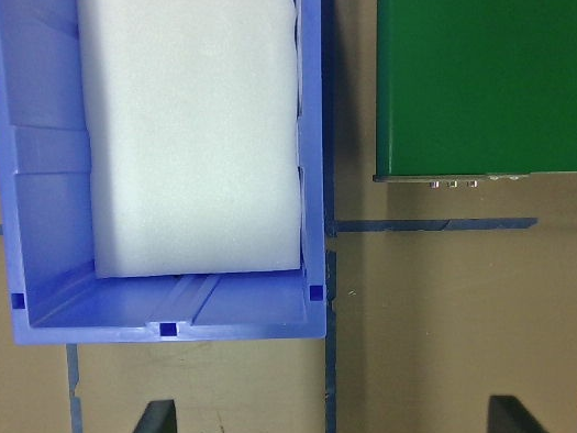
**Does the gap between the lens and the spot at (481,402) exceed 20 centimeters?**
yes

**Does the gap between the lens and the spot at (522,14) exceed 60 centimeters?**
no

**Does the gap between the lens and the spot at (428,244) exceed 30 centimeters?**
yes

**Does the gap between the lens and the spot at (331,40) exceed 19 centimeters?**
yes

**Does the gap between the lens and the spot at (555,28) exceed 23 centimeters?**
yes

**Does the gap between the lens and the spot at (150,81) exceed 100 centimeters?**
no

